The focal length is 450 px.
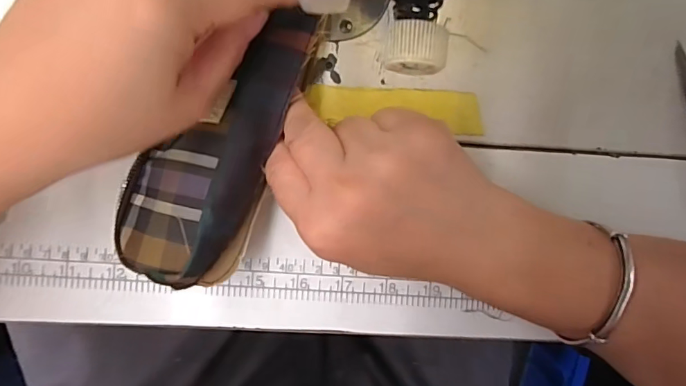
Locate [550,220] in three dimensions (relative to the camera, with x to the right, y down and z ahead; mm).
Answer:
(101, 13, 214)

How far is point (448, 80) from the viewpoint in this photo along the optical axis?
257 mm

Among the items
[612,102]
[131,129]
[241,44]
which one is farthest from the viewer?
[612,102]

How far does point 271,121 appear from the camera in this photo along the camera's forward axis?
225 mm

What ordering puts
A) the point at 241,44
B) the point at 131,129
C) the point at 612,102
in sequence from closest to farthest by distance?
the point at 131,129
the point at 241,44
the point at 612,102

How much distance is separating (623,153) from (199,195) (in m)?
0.24

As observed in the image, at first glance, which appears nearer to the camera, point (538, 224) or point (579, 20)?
point (538, 224)

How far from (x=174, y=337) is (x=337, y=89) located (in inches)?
11.57

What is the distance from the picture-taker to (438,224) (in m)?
0.20

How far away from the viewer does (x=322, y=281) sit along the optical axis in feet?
0.87

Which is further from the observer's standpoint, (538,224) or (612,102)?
(612,102)

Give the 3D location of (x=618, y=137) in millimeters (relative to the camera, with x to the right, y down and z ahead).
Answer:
(161, -32, 252)

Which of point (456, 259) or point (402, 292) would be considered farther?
point (402, 292)

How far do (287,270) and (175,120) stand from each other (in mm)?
108

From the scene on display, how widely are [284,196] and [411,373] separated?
0.941 feet

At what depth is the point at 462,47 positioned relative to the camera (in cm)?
25.5

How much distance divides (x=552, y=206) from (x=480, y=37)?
108 mm

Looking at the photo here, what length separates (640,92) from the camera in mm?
251

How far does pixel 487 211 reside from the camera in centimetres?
20.7

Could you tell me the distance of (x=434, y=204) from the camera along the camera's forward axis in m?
0.19

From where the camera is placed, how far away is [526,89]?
0.25 metres

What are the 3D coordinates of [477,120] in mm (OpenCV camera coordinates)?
(78, -42, 257)

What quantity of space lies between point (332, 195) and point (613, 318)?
0.472 ft
